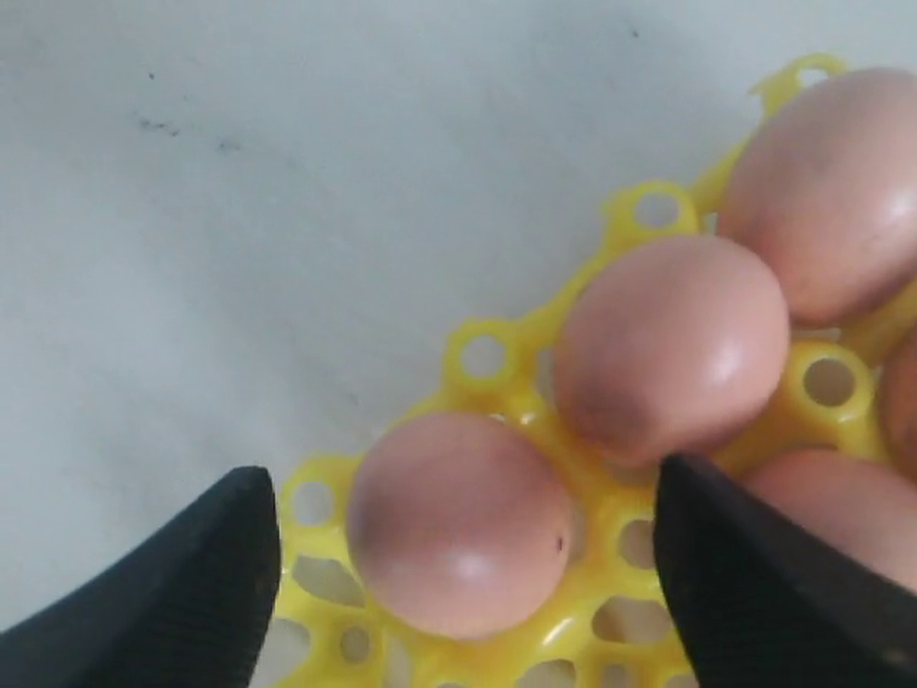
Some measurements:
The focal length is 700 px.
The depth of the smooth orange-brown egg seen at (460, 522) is 12.3 cm.
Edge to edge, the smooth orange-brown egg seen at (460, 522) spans 4.1 cm.
